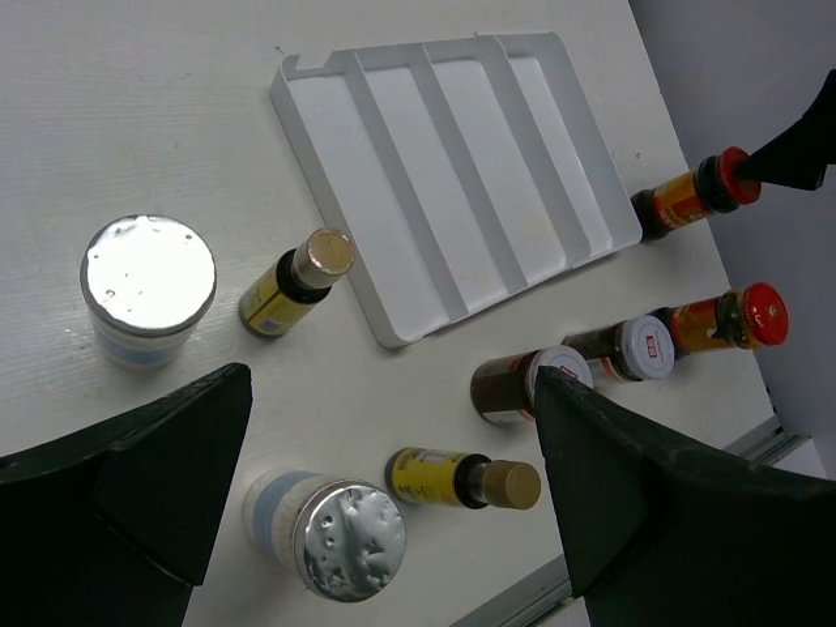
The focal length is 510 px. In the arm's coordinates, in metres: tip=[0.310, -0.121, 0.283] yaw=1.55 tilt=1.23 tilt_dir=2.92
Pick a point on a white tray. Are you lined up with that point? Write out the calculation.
White tray: pixel (457, 156)
Going straight down, the gripper lands at: (222, 434)
Error right in the picture: about 0.196 m
Error up in the picture: about 0.283 m
Picture right, in the arm's axes = (cos(yaw), sin(yaw)) = (cos(1.55), sin(1.55)) = (0.021, 1.000)
Picture up, in the arm's axes = (-sin(yaw), cos(yaw)) = (-1.000, 0.021)
Move = error right * picture right + error up * picture up = 0.196 * (0.021, 1.000) + 0.283 * (-1.000, 0.021) = (-0.279, 0.202) m
Target = tip + move = (0.310, -0.121) + (-0.279, 0.202) = (0.031, 0.081) m
Distance to move = sqrt((-0.279)^2 + 0.202^2) = 0.344 m
Lined up (within 0.02 m)? 0.344 >= 0.02, so no
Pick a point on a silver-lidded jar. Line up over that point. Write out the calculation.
Silver-lidded jar: pixel (149, 280)
Going straight down, the gripper lands at: (222, 434)
Error right in the picture: about -0.065 m
Error up in the picture: about 0.059 m
Picture right, in the arm's axes = (cos(yaw), sin(yaw)) = (cos(1.55), sin(1.55)) = (0.021, 1.000)
Picture up, in the arm's axes = (-sin(yaw), cos(yaw)) = (-1.000, 0.021)
Move = error right * picture right + error up * picture up = -0.065 * (0.021, 1.000) + 0.059 * (-1.000, 0.021) = (-0.060, -0.064) m
Target = tip + move = (0.310, -0.121) + (-0.060, -0.064) = (0.250, -0.185) m
Distance to move = sqrt((-0.060)^2 + (-0.064)^2) = 0.088 m
Lined up before the move (within 0.02 m)? 0.088 >= 0.02, so no
